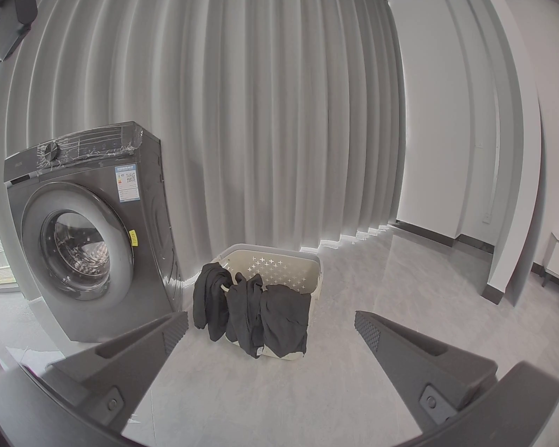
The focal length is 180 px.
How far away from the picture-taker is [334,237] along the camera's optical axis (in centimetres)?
155.9

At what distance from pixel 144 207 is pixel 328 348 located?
84.5 cm

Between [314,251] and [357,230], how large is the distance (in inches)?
22.98

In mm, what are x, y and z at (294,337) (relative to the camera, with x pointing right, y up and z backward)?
(45, -319, -463)

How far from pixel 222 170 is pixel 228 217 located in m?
0.29

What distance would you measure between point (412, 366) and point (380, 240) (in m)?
1.86

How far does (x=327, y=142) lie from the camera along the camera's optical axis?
4.045 feet

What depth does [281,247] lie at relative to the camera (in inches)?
52.35

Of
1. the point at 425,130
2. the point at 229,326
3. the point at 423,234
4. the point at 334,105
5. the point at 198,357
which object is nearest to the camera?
the point at 229,326

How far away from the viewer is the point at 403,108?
1561 mm

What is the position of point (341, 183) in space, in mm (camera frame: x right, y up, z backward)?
(494, 317, -1396)

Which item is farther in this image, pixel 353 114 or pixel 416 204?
pixel 416 204

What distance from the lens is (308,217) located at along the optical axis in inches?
54.37

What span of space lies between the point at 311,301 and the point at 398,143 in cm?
199.0

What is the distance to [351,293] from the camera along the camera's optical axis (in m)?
0.96

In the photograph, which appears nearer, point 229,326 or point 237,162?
point 229,326

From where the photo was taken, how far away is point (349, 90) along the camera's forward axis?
1.20 meters

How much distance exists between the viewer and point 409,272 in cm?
111.6

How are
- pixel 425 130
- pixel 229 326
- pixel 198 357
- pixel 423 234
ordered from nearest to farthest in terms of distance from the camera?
pixel 229 326
pixel 198 357
pixel 425 130
pixel 423 234

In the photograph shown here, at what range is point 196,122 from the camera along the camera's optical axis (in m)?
0.82

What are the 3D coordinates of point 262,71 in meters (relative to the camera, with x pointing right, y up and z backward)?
(-0.095, 0.907, -0.889)

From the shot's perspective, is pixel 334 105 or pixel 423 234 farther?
pixel 423 234

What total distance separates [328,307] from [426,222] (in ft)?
5.34
